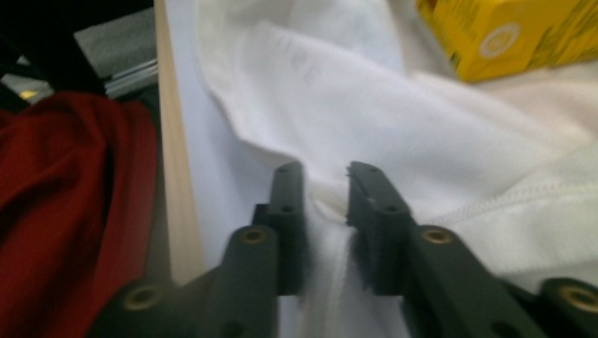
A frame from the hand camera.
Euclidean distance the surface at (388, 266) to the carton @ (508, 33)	10.6 cm.
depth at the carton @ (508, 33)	11.6 cm.
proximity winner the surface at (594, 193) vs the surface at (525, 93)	The surface at (594, 193).
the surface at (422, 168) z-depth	9.3 cm.
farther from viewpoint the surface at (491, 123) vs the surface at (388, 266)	The surface at (491, 123).
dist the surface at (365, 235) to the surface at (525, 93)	8.4 cm.
